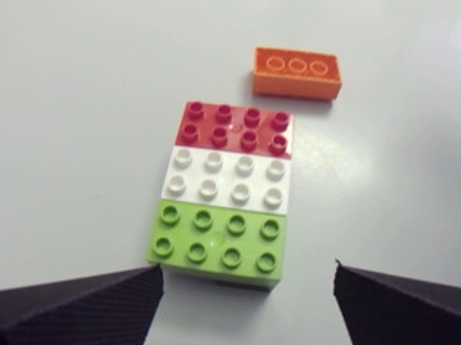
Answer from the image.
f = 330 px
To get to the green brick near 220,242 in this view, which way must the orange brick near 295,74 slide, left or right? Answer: left
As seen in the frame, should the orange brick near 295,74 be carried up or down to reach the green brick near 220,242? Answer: down
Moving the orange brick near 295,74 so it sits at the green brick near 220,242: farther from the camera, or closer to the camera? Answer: closer
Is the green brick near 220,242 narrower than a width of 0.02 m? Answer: no
